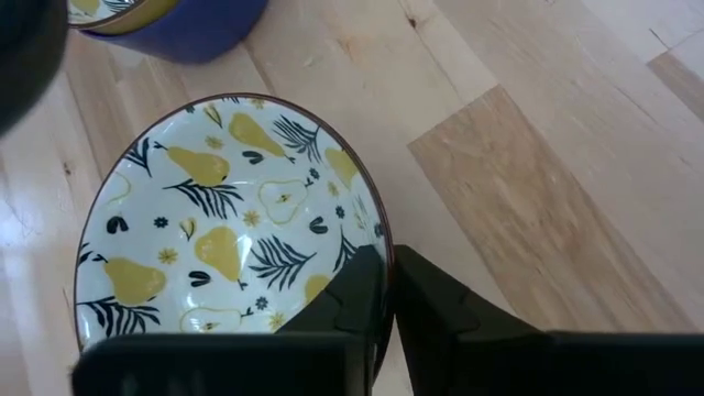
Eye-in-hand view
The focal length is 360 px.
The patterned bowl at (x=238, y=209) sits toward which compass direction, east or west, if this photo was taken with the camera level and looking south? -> east
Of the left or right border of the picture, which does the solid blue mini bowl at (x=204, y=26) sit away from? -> right
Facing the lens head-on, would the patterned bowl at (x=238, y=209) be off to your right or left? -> right
